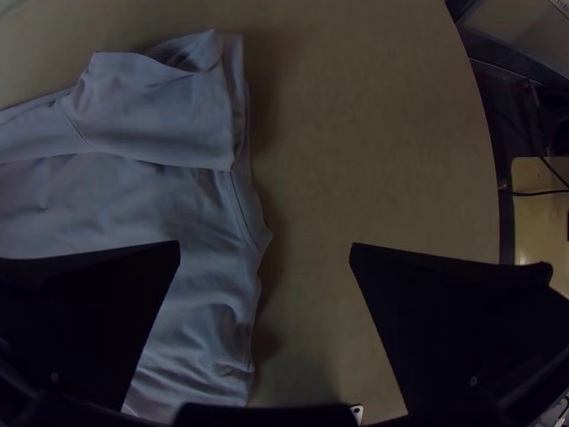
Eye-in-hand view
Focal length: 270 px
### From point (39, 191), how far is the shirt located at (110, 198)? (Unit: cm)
Looks like 11 cm.

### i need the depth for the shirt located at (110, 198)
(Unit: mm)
The shirt located at (110, 198) sits about 228 mm away.

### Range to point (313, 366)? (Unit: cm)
That's 26 cm.

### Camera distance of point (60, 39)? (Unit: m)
0.22 m from the camera.

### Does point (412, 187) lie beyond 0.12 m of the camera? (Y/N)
Y

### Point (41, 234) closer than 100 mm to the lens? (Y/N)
N

